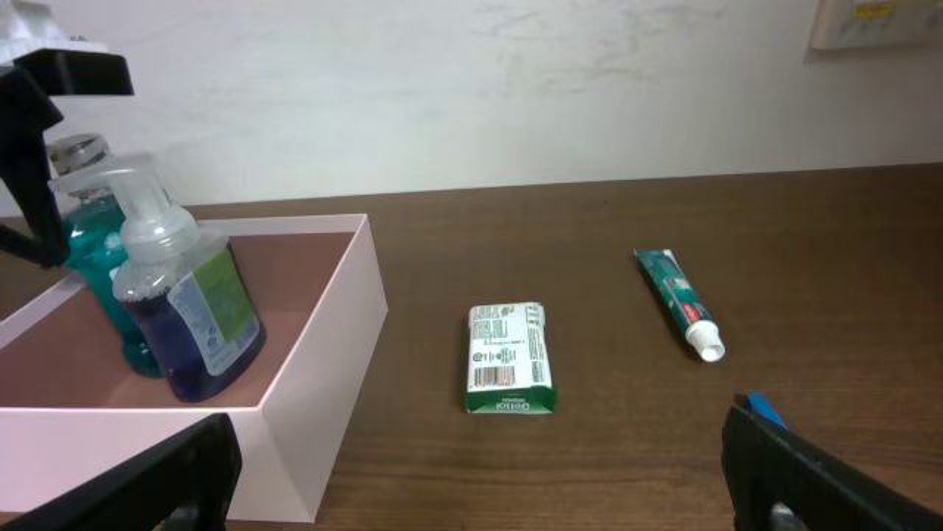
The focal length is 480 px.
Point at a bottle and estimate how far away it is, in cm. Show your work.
Location: (93, 221)
Edges: (69, 267), (125, 254)
Apparent span = √((125 − 69)² + (267 − 254)²) = 57 px
Physical span ≈ 3.5 cm
Depth = focal length × physical span / apparent span = 480 × 3.5 / 57 = 29.5 cm
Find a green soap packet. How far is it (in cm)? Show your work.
Location: (512, 390)
Edges: (469, 358), (547, 358)
Apparent span = 547 − 469 = 78 px
Physical span ≈ 5.1 cm
Depth = focal length × physical span / apparent span = 480 × 5.1 / 78 = 31.4 cm
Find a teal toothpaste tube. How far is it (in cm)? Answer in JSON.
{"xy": [688, 311], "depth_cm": 34.7}
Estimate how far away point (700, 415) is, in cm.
29.4
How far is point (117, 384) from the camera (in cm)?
36.1
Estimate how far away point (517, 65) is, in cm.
54.1
